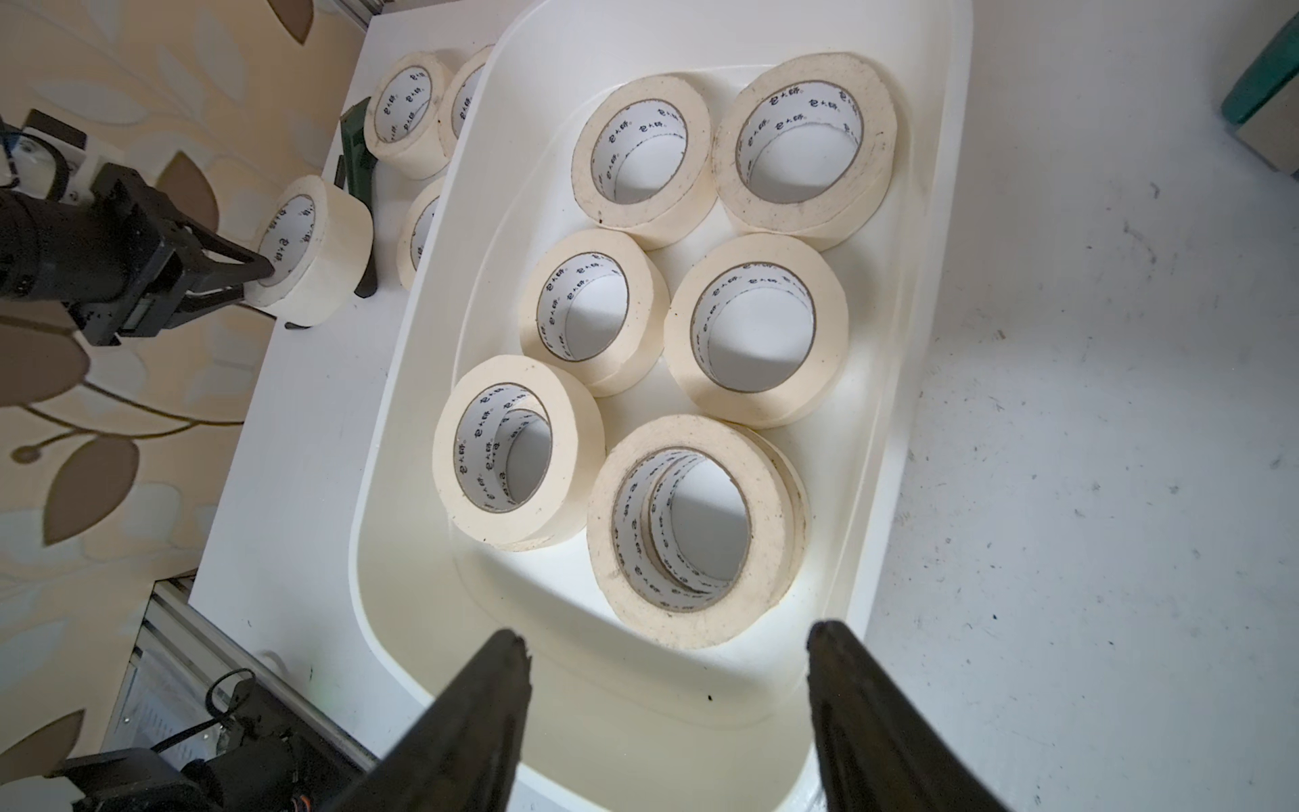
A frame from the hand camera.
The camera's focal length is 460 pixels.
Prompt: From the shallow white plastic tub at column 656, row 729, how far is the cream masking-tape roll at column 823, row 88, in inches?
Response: 15.8 inches

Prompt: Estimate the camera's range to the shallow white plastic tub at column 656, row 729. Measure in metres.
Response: 0.293 metres

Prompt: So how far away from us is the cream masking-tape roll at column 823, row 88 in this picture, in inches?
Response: 11.7 inches

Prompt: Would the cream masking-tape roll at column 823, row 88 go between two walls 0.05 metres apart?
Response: nope

